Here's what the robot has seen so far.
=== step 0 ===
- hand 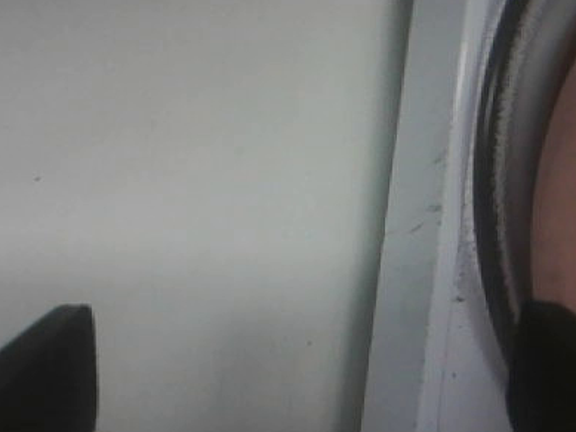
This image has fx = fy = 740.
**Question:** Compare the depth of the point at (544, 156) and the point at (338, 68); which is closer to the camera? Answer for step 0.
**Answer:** The point at (544, 156)

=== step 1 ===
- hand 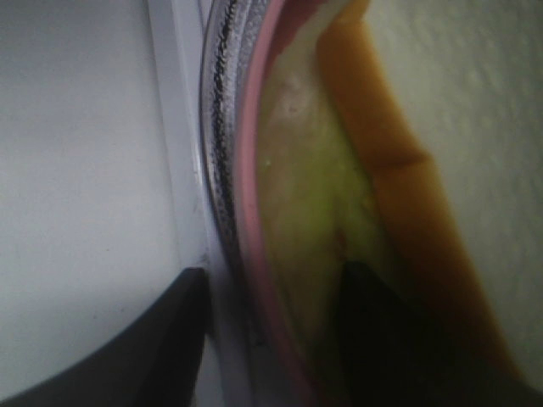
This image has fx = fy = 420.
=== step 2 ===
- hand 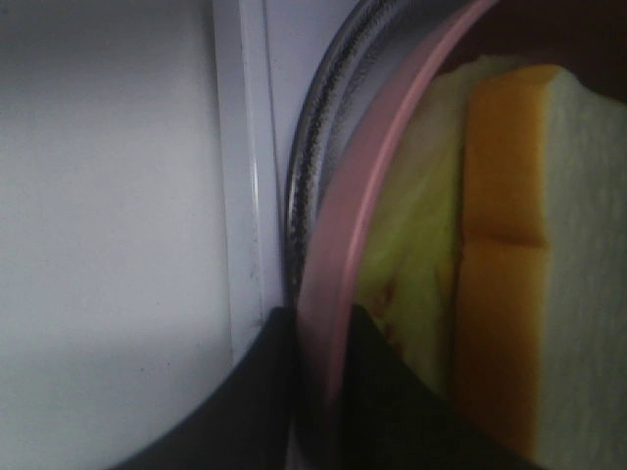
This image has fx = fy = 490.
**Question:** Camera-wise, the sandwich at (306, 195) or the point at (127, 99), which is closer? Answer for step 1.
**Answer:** The sandwich at (306, 195)

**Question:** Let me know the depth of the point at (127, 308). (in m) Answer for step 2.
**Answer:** 0.179 metres

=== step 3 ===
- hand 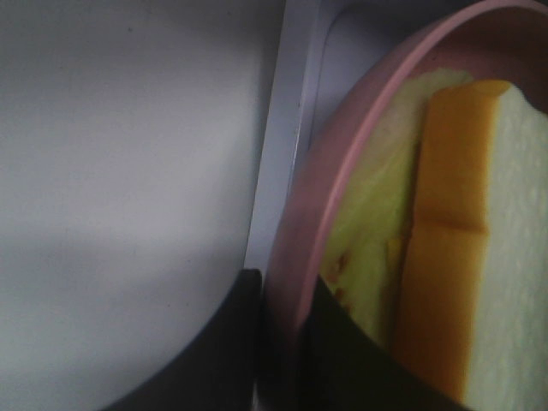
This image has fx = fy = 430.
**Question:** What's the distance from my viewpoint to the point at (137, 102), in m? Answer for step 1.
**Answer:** 0.169 metres

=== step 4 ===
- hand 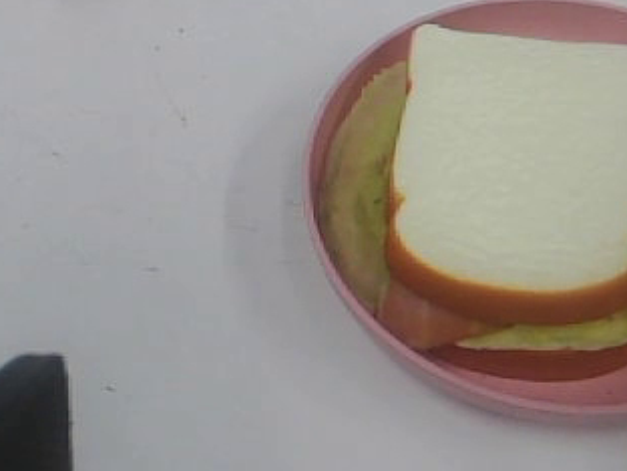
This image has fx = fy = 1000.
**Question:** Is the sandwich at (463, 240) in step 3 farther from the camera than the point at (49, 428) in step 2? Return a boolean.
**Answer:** False

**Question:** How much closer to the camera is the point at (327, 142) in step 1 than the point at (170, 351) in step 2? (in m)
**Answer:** 0.068 metres

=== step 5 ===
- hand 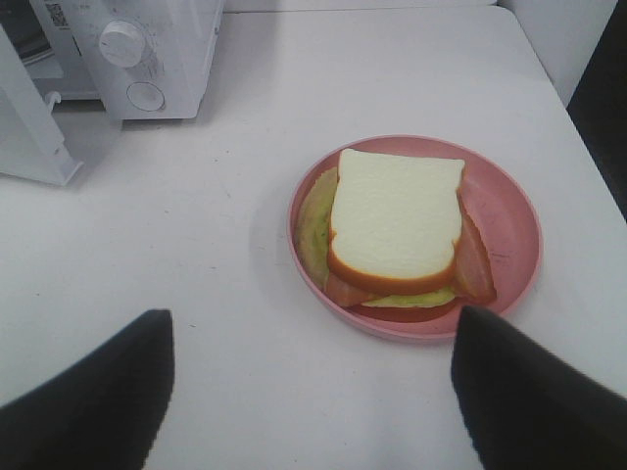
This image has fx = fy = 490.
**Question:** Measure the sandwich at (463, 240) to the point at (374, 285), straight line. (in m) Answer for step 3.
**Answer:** 0.026 metres

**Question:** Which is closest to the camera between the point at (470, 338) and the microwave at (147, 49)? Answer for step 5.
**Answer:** The point at (470, 338)

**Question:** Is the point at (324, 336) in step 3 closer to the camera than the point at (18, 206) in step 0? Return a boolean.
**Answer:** True

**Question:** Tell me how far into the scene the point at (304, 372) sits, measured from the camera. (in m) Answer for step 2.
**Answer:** 0.097 metres

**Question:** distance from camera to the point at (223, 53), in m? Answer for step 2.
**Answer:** 0.177 metres

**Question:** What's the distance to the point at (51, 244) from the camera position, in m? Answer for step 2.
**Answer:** 0.170 metres

